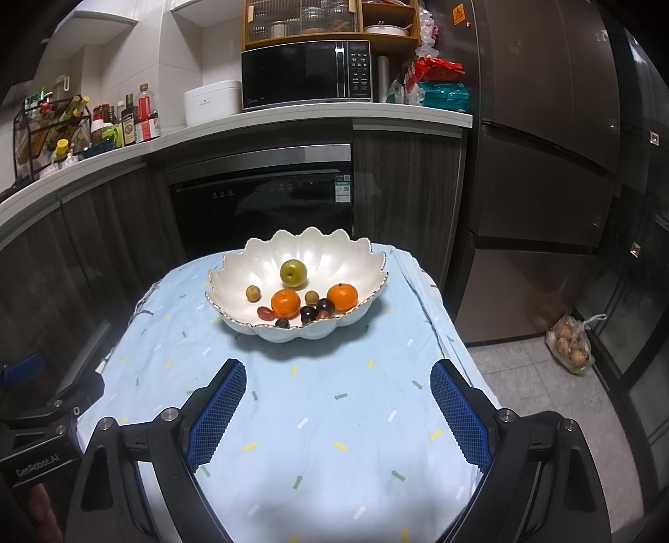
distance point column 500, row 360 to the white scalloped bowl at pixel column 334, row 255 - 0.826 m.
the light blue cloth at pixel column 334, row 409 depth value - 0.263 m.
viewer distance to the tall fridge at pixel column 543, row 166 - 0.507 m.
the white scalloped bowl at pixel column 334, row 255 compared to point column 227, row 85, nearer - The white scalloped bowl at pixel column 334, row 255.
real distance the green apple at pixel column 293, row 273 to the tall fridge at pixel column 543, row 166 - 0.753 m.
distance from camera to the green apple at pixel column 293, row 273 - 0.425 m.
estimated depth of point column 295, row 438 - 0.233 m.
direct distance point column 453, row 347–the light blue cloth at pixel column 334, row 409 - 0.180 m.
